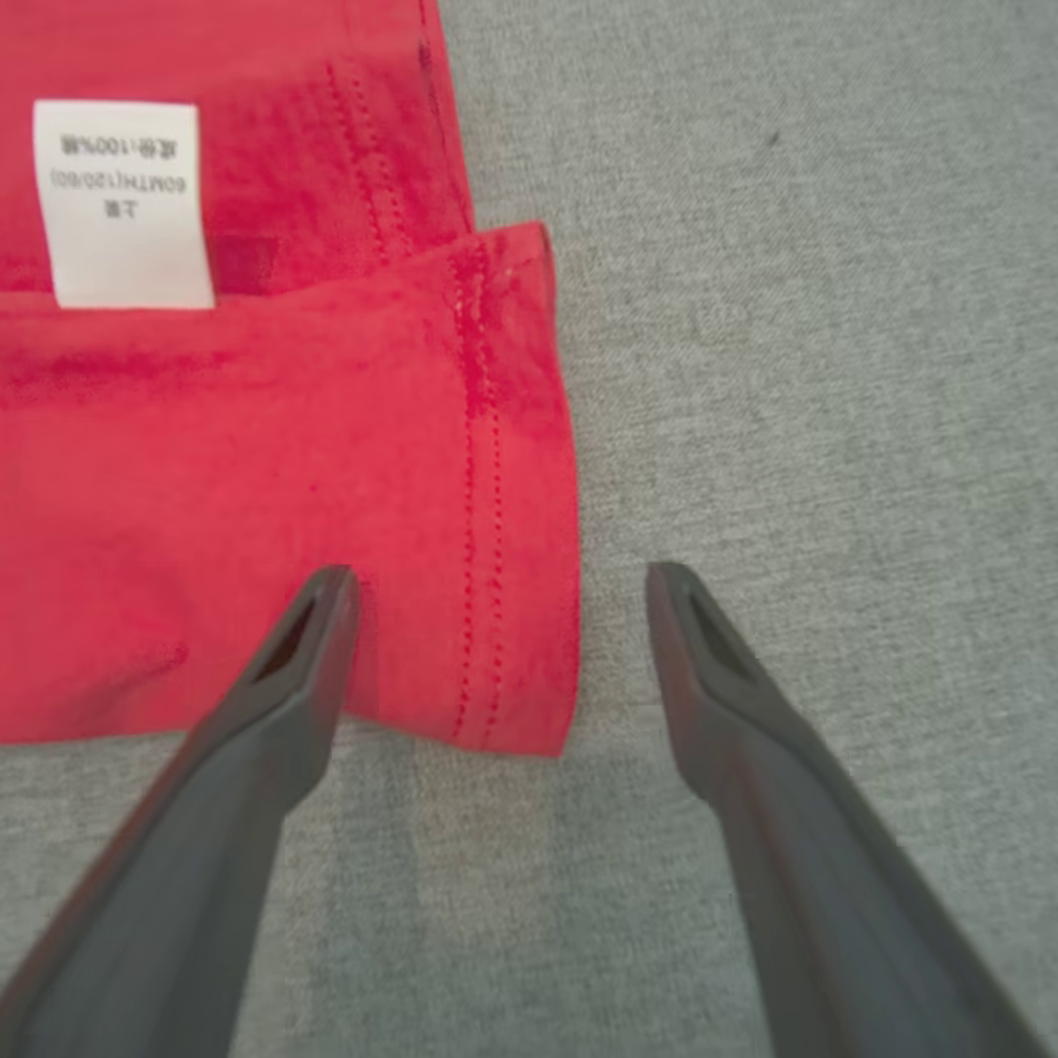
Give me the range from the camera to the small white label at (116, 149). ~11 centimeters
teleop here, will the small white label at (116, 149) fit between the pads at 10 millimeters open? No
